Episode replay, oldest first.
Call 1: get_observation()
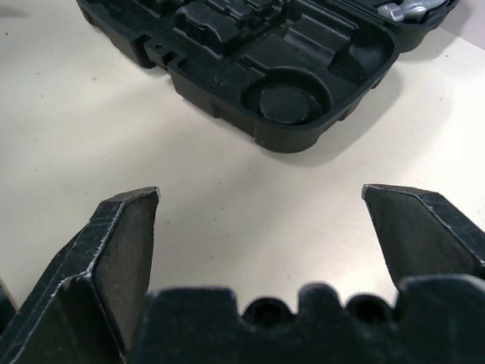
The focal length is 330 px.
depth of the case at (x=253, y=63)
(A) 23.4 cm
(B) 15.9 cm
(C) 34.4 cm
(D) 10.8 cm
(A)
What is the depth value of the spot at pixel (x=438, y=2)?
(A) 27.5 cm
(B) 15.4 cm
(A)
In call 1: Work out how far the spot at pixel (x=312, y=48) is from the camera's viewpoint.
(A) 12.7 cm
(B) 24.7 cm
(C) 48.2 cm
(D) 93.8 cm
(B)
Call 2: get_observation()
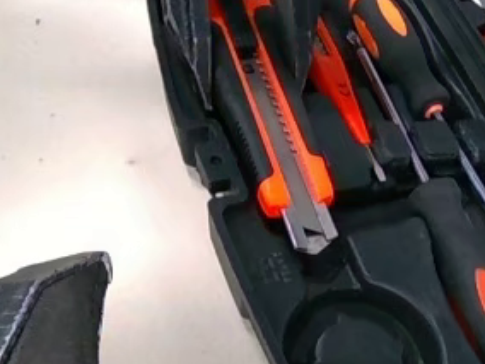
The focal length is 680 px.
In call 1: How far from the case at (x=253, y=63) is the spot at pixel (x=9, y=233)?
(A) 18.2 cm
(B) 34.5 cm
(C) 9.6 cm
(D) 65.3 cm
(A)
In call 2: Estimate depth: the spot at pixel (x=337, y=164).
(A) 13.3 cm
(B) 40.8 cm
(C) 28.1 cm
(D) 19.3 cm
(C)
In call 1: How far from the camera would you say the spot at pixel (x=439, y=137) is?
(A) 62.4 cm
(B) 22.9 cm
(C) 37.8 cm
(B)
